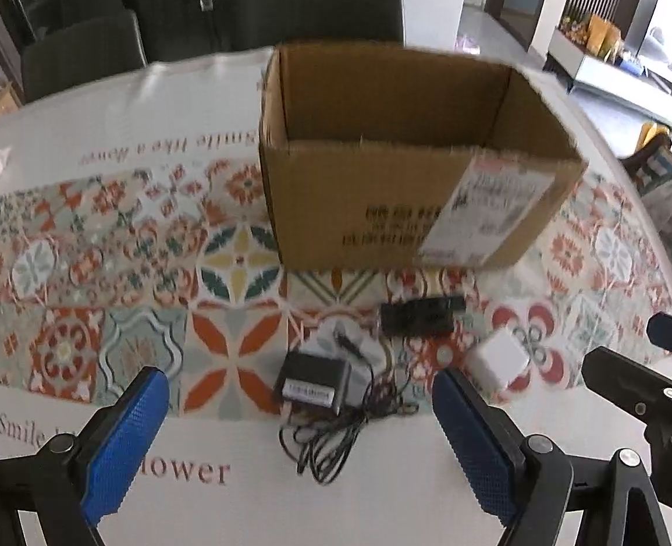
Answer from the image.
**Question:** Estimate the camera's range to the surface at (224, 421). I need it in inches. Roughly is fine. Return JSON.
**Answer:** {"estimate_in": 10}

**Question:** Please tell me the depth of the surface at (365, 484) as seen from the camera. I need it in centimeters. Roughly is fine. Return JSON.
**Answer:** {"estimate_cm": 25}

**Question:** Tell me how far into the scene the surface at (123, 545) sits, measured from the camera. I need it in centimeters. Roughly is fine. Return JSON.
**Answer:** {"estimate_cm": 20}

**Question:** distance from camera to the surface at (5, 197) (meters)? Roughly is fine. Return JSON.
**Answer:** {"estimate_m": 0.38}

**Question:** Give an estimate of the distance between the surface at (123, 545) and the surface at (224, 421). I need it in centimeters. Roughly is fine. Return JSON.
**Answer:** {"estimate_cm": 16}

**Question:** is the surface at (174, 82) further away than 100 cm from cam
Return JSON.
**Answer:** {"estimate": false}

